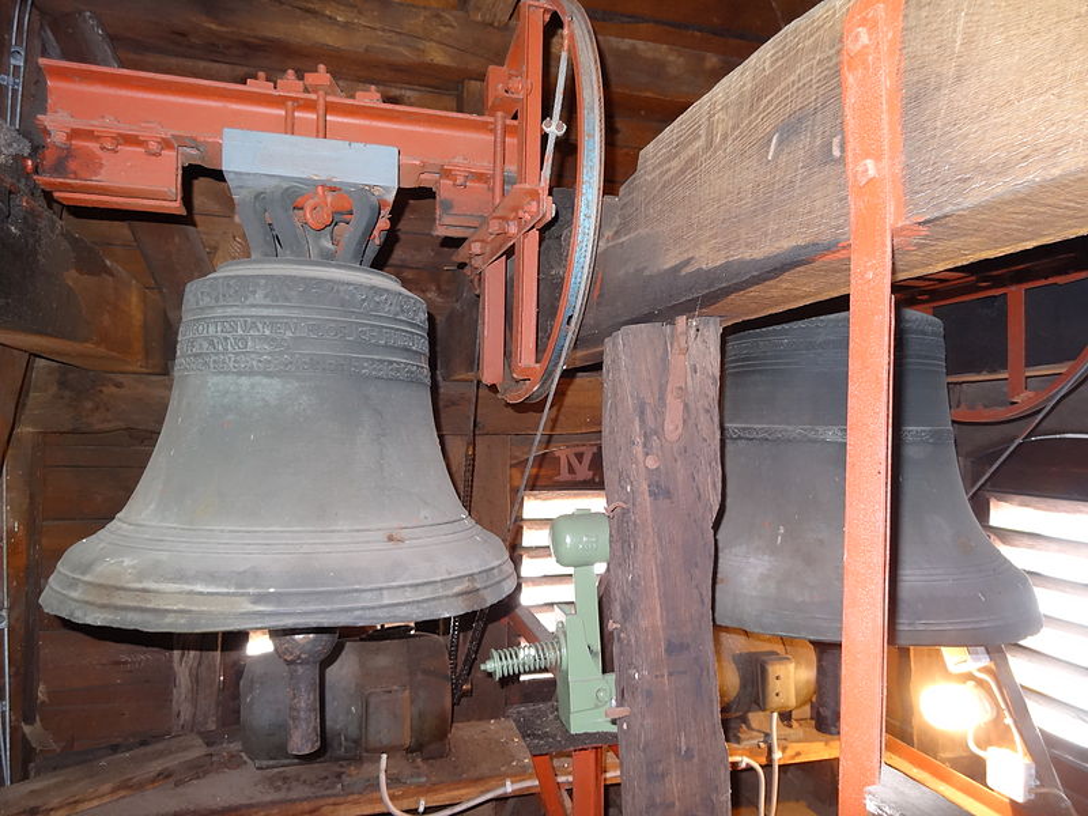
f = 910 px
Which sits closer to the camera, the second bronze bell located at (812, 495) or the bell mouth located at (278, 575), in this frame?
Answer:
The bell mouth.
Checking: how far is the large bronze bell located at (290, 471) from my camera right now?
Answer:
Around 1.84 meters.
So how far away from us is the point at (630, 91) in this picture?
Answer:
Around 3.30 meters.
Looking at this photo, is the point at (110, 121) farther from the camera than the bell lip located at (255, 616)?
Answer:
Yes.
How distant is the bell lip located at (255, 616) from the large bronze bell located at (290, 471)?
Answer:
Around 0.32 meters.
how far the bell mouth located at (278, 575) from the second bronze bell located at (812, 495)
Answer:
Around 1.30 meters.
